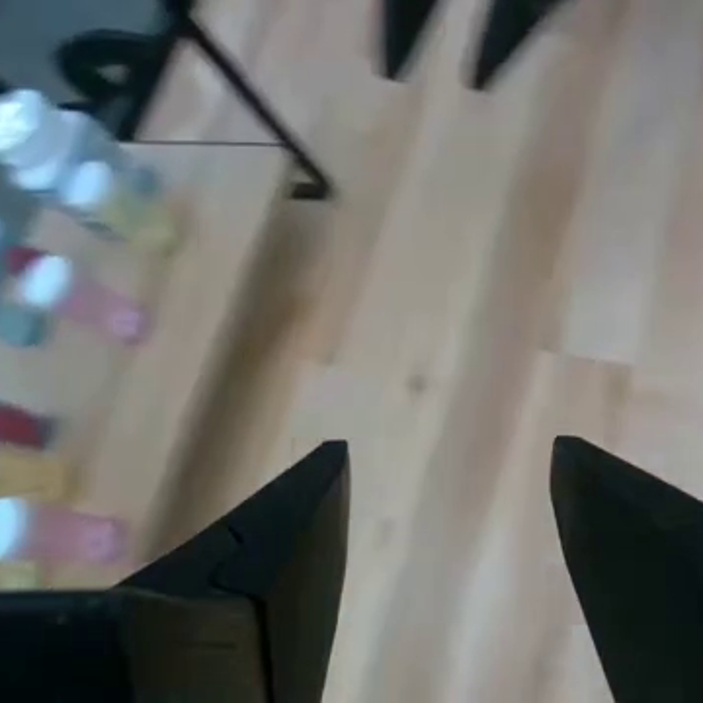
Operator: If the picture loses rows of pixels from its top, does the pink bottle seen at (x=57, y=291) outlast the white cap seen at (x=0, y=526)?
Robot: no
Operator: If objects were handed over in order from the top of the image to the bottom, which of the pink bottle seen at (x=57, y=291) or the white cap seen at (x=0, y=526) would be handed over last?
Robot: the white cap
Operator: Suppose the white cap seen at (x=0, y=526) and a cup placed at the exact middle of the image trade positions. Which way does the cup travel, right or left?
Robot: left
